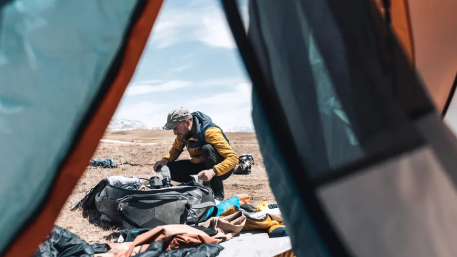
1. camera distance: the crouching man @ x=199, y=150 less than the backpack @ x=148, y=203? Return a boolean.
false
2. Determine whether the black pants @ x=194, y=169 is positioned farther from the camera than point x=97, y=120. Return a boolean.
true
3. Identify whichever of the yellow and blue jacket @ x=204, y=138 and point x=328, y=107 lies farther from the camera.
yellow and blue jacket @ x=204, y=138
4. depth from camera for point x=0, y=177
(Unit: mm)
1403
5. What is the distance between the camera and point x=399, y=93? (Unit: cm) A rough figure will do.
151
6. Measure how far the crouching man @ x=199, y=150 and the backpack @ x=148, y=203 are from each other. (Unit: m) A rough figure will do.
1.14
